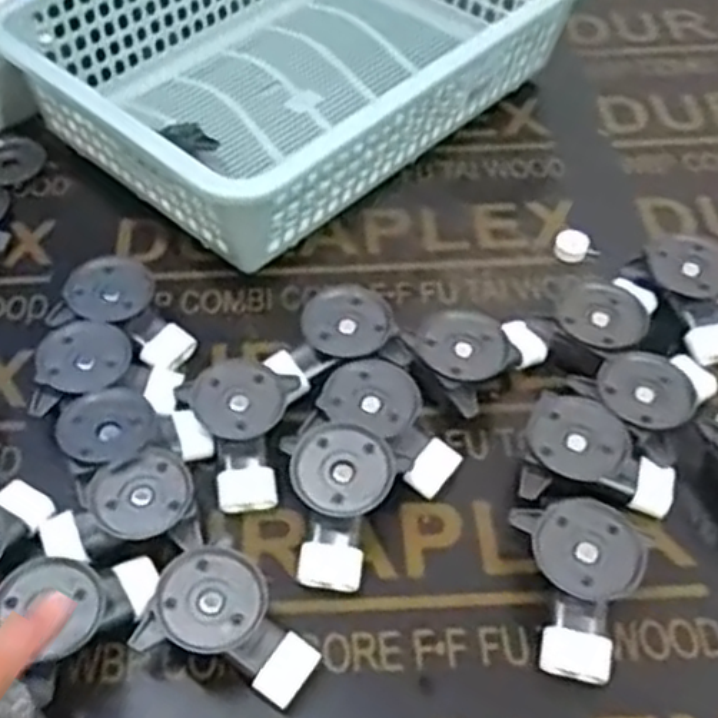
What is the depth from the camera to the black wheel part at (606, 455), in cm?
41.5
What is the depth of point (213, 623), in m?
0.36
